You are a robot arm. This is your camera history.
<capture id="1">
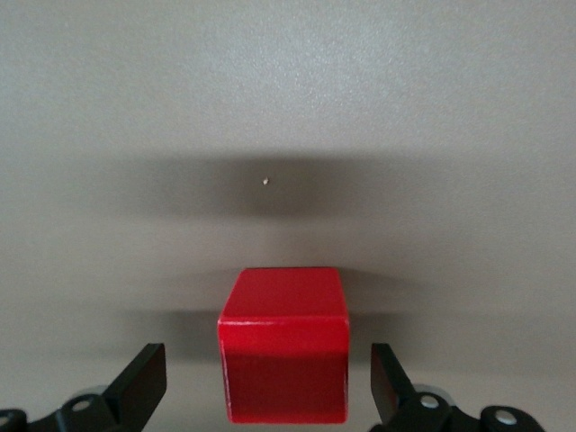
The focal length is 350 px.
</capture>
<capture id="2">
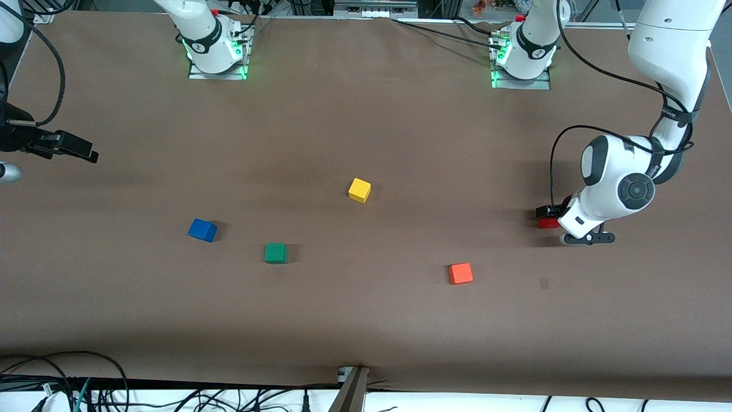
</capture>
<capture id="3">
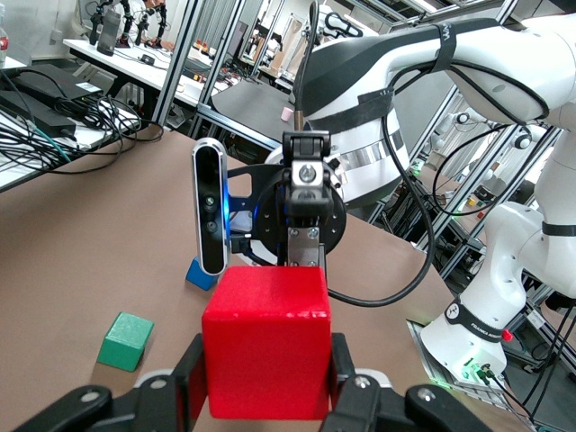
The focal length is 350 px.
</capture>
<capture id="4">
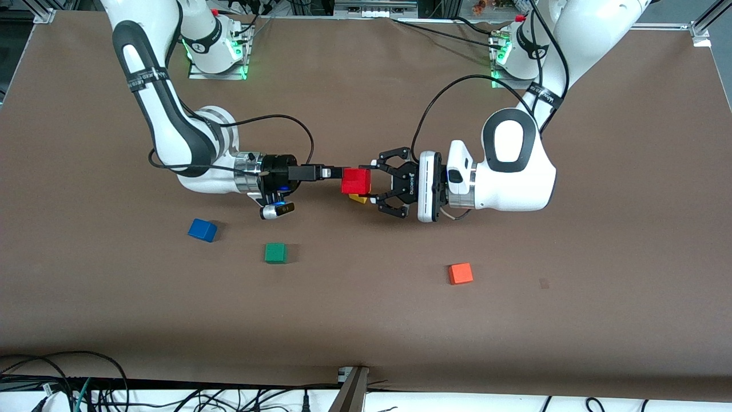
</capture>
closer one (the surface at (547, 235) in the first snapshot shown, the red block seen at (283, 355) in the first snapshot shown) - The red block seen at (283, 355) in the first snapshot shown
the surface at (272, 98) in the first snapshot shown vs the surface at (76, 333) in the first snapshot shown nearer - The surface at (272, 98) in the first snapshot shown
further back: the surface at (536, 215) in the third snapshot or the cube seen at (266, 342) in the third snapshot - The surface at (536, 215) in the third snapshot
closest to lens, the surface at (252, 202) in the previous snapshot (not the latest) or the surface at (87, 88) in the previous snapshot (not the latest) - The surface at (252, 202) in the previous snapshot (not the latest)
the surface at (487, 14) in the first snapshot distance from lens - 14cm
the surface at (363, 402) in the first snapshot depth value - 19cm
